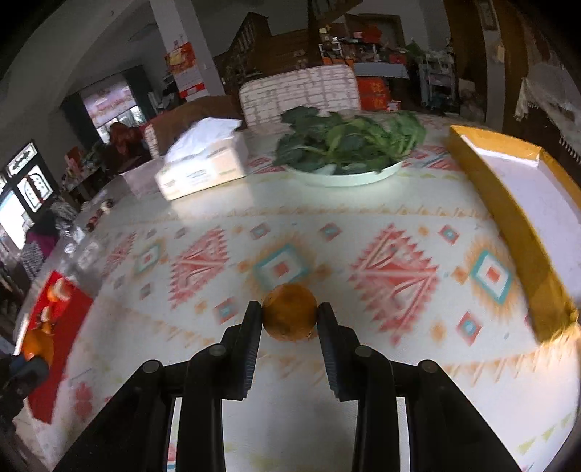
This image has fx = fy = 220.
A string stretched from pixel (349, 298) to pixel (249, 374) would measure 9.5 cm.
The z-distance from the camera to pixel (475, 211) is 16.7 cm.
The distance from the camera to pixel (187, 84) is 178.7 cm.
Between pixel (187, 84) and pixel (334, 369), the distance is 279.8 cm.
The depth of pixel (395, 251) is 16.5 cm.
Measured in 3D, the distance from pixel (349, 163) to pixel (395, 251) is 10.3 cm.
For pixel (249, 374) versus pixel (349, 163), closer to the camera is pixel (249, 374).
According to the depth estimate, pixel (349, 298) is 15.0 cm from the camera.
